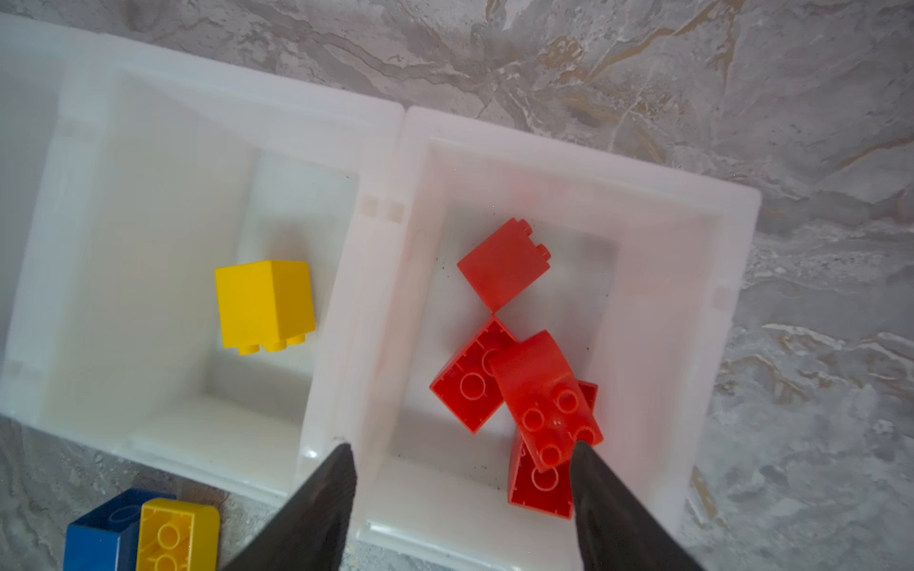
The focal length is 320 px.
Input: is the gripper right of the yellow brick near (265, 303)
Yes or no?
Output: Yes
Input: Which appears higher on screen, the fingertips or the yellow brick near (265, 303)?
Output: The yellow brick near (265, 303)
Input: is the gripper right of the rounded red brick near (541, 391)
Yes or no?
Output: No
